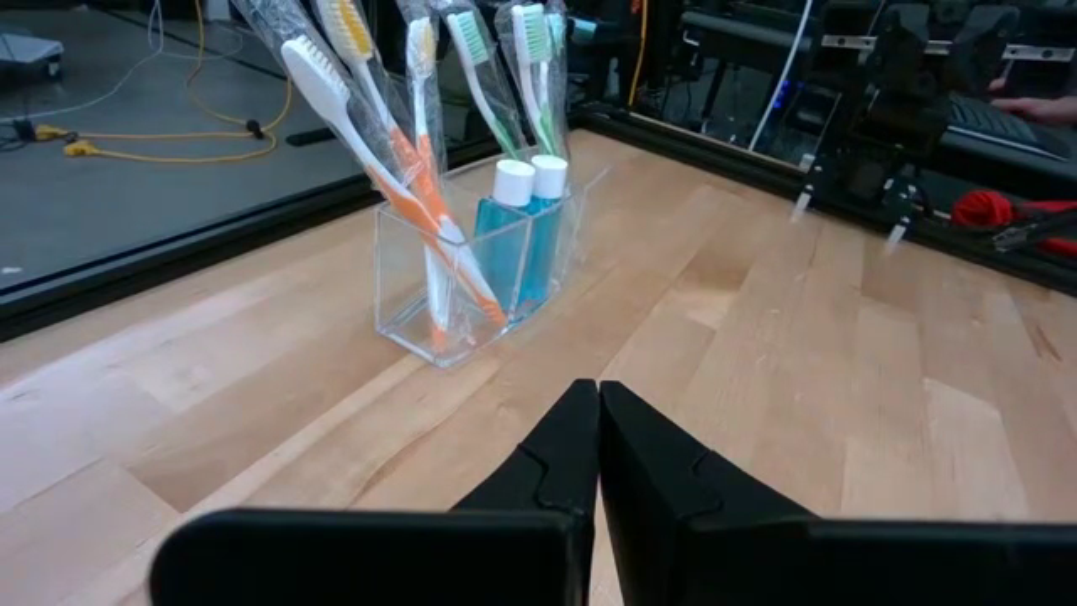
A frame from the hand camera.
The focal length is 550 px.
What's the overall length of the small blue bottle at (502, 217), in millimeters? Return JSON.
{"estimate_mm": 79}
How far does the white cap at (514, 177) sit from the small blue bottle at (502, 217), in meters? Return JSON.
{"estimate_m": 0.024}
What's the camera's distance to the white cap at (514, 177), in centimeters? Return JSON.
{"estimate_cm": 30.5}
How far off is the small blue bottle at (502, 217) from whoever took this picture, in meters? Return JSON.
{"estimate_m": 0.313}
